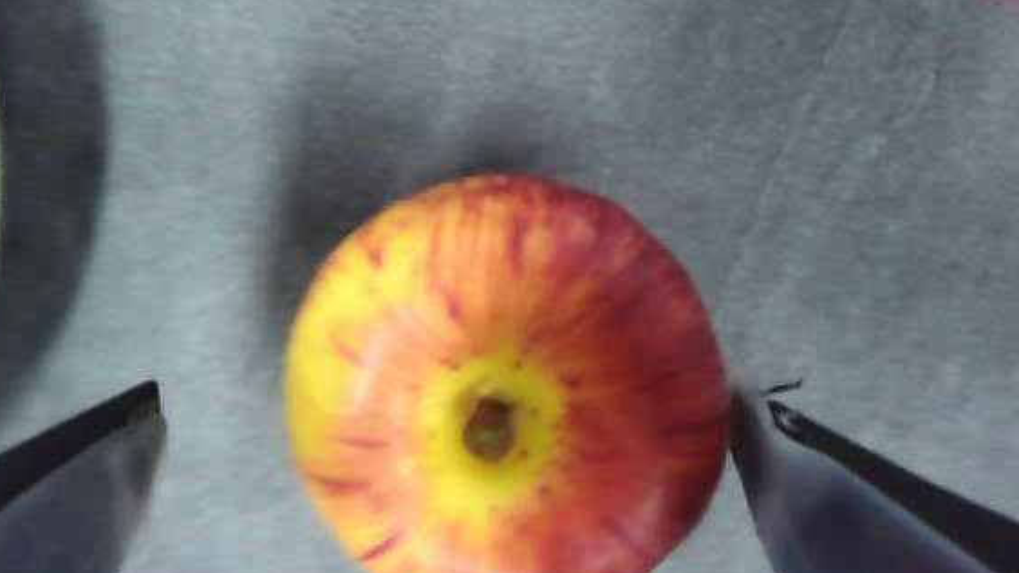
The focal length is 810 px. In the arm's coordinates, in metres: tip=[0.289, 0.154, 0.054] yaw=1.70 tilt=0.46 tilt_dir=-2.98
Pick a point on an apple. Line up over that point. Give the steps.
Apple: at (503, 396)
Spot straight below the gripper: (454, 406)
Error right in the image ~ 0.006 m
Error up in the image ~ 0.003 m
Image right, in the arm's axes = (cos(yaw), sin(yaw)) = (cos(1.70), sin(1.70)) = (-0.129, 0.992)
Image up, in the arm's axes = (-sin(yaw), cos(yaw)) = (-0.992, -0.129)
Move = error right * image right + error up * image up = 0.006 * (-0.129, 0.992) + 0.003 * (-0.992, -0.129) = (-0.004, 0.006) m
New position = tip + move = (0.289, 0.154) + (-0.004, 0.006) = (0.285, 0.160) m
Length of the move = sqrt((-0.004)**2 + 0.006**2) = 0.007 m
Lined up to begin with (within 0.02 m)? 0.007 < 0.02, so yes
